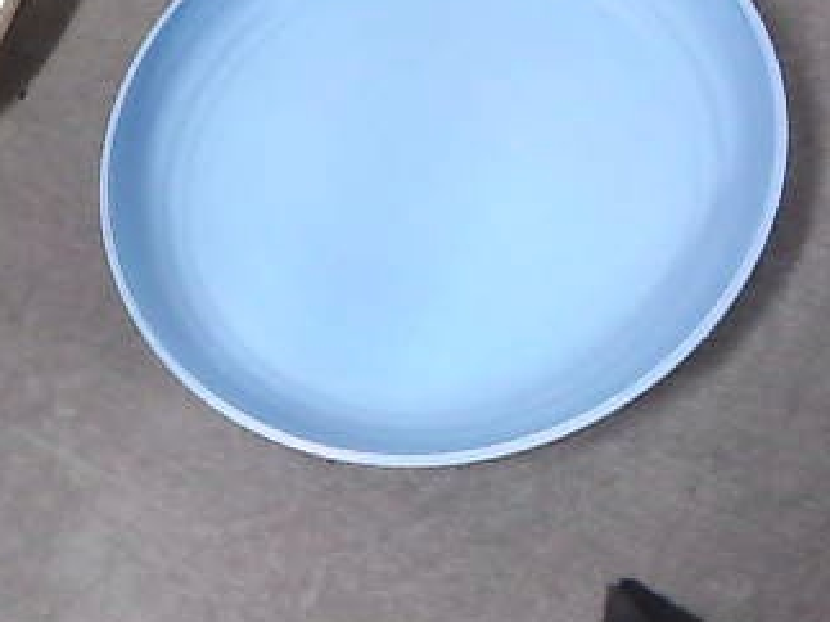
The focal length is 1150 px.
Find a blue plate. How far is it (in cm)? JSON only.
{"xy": [448, 147], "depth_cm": 36.4}
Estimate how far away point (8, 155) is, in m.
0.413
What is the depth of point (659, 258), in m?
0.332
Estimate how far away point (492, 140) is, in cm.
36.1
